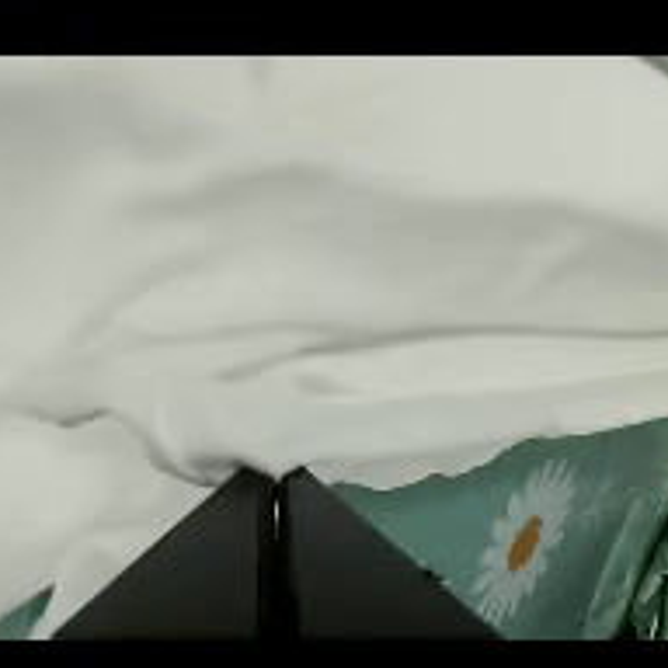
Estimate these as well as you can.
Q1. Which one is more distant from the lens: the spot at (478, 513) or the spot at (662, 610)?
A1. The spot at (662, 610), I'd say.

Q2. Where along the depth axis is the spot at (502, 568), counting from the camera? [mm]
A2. 536 mm from the camera.

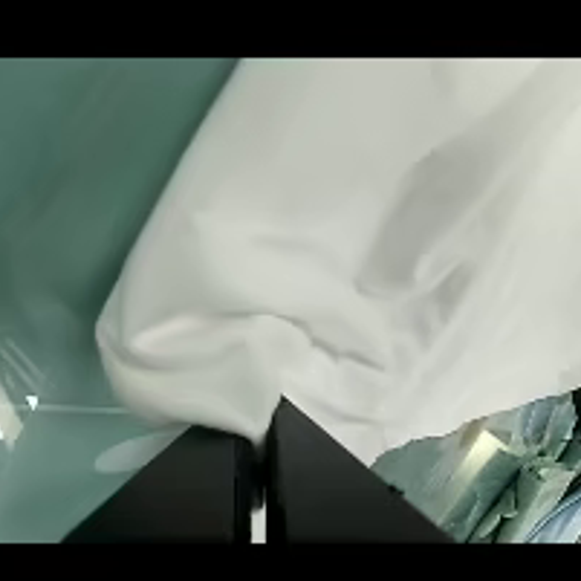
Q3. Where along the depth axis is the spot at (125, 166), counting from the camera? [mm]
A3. 148 mm from the camera.

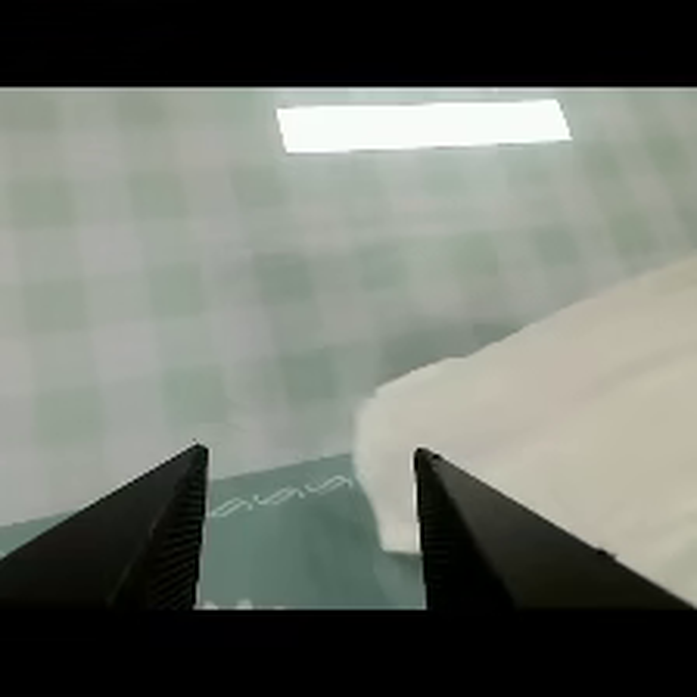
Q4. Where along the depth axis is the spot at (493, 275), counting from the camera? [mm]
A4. 582 mm from the camera.

